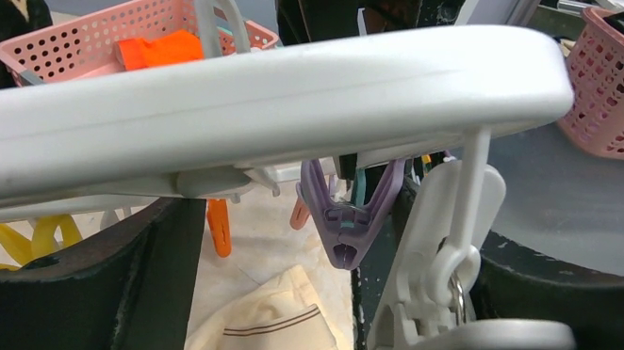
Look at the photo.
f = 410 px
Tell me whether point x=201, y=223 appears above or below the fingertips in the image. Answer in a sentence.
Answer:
Point x=201, y=223 appears below the fingertips in the image.
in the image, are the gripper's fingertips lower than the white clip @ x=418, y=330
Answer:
No.
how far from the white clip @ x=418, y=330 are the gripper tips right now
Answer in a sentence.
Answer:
The separation between the fingertips and the white clip @ x=418, y=330 measures 7.3 cm.
